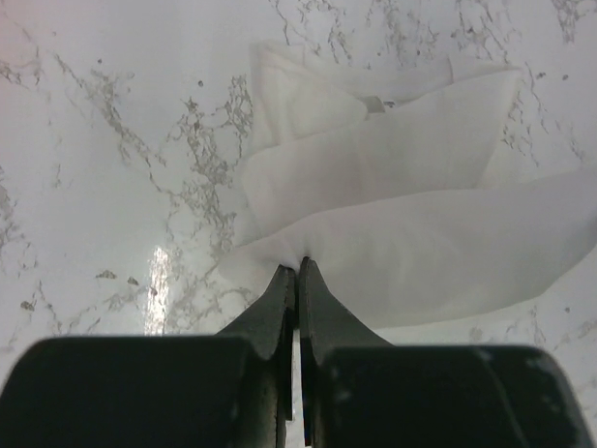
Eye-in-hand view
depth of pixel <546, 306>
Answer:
I'd say 0.351 m.
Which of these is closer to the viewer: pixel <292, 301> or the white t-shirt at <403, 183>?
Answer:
Pretty sure it's pixel <292, 301>.
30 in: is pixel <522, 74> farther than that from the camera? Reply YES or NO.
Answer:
NO.
